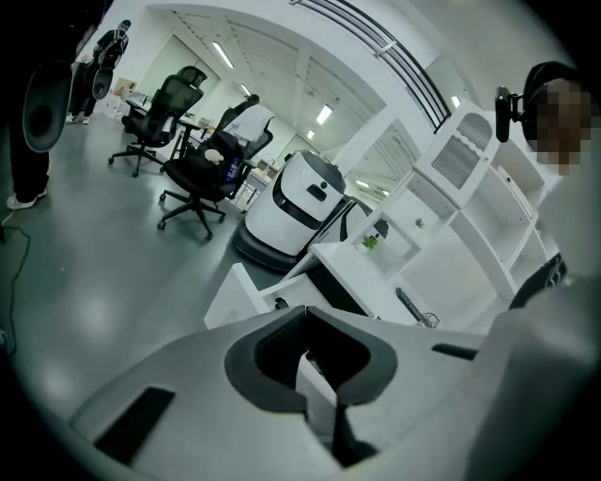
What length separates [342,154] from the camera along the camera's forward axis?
166.7 centimetres

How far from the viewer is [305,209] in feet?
3.496

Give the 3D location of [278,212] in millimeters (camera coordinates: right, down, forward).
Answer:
(-179, -193, 1048)

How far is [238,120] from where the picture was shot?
0.940 metres

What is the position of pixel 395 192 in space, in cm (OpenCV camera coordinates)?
(43.7, -21.6, 57.5)

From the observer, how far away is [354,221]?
136.5 centimetres

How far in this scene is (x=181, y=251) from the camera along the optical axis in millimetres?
801

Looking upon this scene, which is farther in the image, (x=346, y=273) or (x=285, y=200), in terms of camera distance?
(x=285, y=200)

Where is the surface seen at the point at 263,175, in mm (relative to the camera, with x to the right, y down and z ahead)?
(-542, -884, 1851)

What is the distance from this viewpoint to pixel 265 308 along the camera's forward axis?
16.6 centimetres

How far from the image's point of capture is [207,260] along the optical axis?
893mm

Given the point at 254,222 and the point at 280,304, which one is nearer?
the point at 280,304

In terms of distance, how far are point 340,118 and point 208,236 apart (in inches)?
141.81

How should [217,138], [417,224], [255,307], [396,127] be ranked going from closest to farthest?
1. [255,307]
2. [417,224]
3. [217,138]
4. [396,127]

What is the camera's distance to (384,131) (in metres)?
1.400

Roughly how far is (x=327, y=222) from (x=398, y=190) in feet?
3.285

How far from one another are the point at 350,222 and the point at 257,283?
3.386ft

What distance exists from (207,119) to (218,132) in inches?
218.58

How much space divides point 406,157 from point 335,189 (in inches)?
95.02

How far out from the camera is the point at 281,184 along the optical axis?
102.5cm

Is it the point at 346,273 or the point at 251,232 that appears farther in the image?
the point at 251,232

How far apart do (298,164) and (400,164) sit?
2874 mm

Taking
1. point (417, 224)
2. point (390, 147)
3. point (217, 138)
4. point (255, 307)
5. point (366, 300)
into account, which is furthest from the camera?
point (390, 147)
